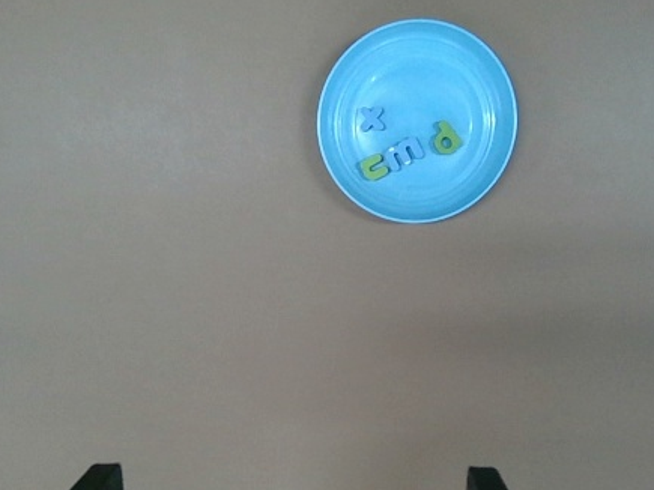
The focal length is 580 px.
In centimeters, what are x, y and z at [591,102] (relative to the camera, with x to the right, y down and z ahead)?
(27.3, -14.6, 60.7)

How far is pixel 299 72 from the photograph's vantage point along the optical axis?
24.21 inches

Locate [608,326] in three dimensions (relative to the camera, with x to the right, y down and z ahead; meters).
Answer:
(0.309, 0.090, 0.632)

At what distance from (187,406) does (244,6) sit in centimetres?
44.0

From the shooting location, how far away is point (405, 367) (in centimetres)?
64.6

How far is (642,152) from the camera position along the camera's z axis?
61.0 cm

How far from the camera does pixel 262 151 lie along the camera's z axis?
62.5 cm

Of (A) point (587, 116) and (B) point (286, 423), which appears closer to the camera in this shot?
(A) point (587, 116)

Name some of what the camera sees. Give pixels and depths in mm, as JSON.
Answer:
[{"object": "blue plate", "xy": [417, 119], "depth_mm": 611}]

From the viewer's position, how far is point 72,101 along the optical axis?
24.72 inches

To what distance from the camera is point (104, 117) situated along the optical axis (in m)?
0.628

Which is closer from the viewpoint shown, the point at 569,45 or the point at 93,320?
the point at 569,45

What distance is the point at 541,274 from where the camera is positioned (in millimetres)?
628

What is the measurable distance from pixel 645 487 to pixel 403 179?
1.489 feet

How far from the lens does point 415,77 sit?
60.6cm

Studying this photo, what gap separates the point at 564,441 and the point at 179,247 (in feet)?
1.594

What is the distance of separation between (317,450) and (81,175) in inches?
15.93
